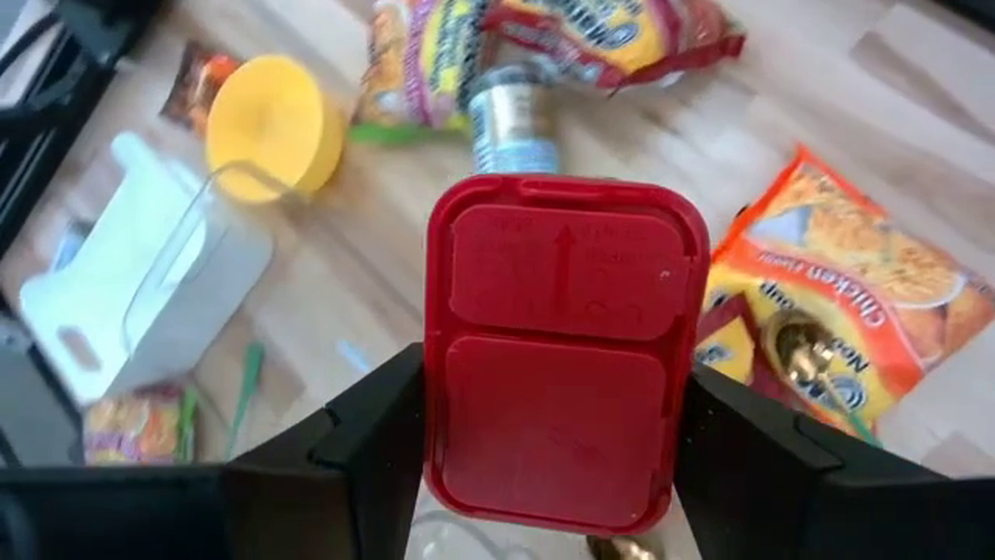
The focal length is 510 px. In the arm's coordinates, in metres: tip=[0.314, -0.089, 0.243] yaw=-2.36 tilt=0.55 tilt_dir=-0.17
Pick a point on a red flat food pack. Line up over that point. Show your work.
Red flat food pack: at (560, 350)
Where the gripper would land: (546, 367)
Gap right in the image: about 0.008 m
Gap up in the image: about 0.005 m
Image right, in the arm's axes = (cos(yaw), sin(yaw)) = (cos(-2.36), sin(-2.36)) = (-0.710, -0.704)
Image up, in the arm's axes = (-sin(yaw), cos(yaw)) = (0.704, -0.710)
Move = gap right * image right + gap up * image up = 0.008 * (-0.710, -0.704) + 0.005 * (0.704, -0.710) = (-0.002, -0.009) m
New position = tip + move = (0.314, -0.089) + (-0.002, -0.009) = (0.312, -0.098) m
Length of the move = sqrt((-0.002)^2 + (-0.009)^2) = 0.009 m
Lined up to begin with (within 0.02 m)? 0.009 < 0.02, so yes
